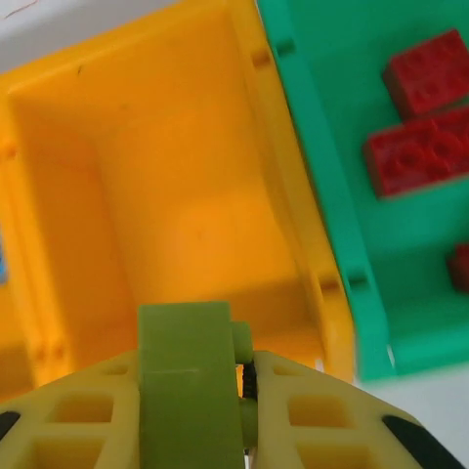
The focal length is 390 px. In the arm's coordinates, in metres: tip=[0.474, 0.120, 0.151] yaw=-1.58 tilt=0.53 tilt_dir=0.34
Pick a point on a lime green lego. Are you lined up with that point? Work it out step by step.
Lime green lego: at (188, 339)
Spot straight below the gripper: (199, 371)
Offset right in the picture ≈ 0.002 m
Offset up in the picture ≈ 0.013 m
Picture right, in the arm's axes = (cos(yaw), sin(yaw)) = (cos(-1.58), sin(-1.58)) = (-0.009, -1.000)
Picture up, in the arm's axes = (-sin(yaw), cos(yaw)) = (1.000, -0.009)
Move = offset right × picture right + offset up × picture up = 0.002 × (-0.009, -1.000) + 0.013 × (1.000, -0.009) = (0.013, -0.002) m
Target = tip + move = (0.474, 0.120) + (0.013, -0.002) = (0.487, 0.118) m
Length of the move = √(0.013² + (-0.002)²) = 0.013 m
Lined up (within 0.02 m)? 0.013 < 0.02, so yes
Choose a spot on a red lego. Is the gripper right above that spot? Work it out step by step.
Red lego: at (435, 73)
Spot straight below the gripper: (199, 371)
Offset right in the picture ≈ 0.093 m
Offset up in the picture ≈ 0.113 m
Picture right, in the arm's axes = (cos(yaw), sin(yaw)) = (cos(-1.58), sin(-1.58)) = (-0.009, -1.000)
Picture up, in the arm's axes = (-sin(yaw), cos(yaw)) = (1.000, -0.009)
Move = offset right × picture right + offset up × picture up = 0.093 × (-0.009, -1.000) + 0.113 × (1.000, -0.009) = (0.112, -0.094) m
Target = tip + move = (0.474, 0.120) + (0.112, -0.094) = (0.586, 0.026) m
Length of the move = √(0.112² + (-0.094)²) = 0.146 m
Lined up (within 0.02 m)? 0.146 ≥ 0.02, so no
